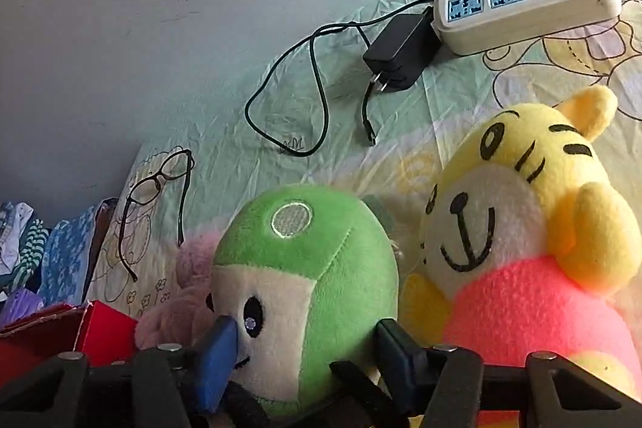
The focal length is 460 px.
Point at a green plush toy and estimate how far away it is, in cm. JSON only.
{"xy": [304, 273], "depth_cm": 13.2}
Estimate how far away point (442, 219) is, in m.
0.22
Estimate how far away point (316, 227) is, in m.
0.14
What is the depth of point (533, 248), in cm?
17.3
